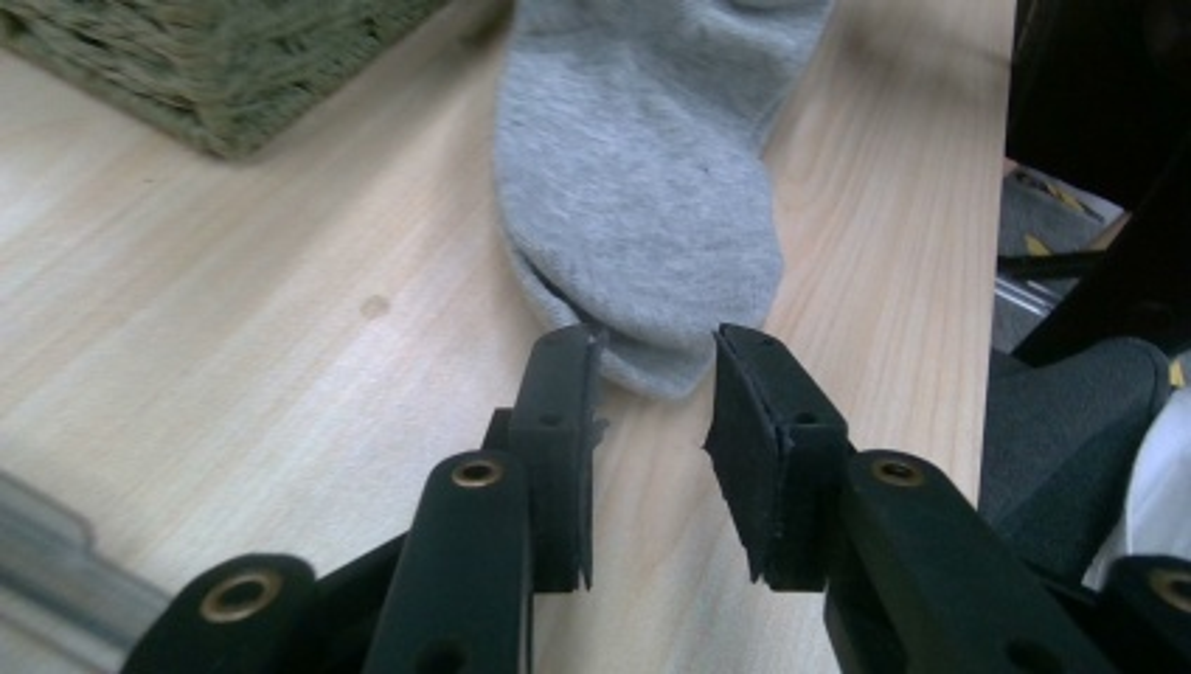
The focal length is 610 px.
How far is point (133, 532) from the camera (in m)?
0.105
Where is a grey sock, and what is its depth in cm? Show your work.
Pixel: (647, 85)
Endpoints: (495, 155), (769, 203)
Span in the image = √((769 - 495)² + (203 - 155)²) = 278 px
Physical span ≈ 7.9 cm
Distance = focal length × physical span / span in the image = 610 × 7.9 / 278 = 17.3 cm
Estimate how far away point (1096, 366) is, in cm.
25.0
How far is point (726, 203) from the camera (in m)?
0.169
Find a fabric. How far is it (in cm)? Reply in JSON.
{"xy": [1153, 532], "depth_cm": 21.3}
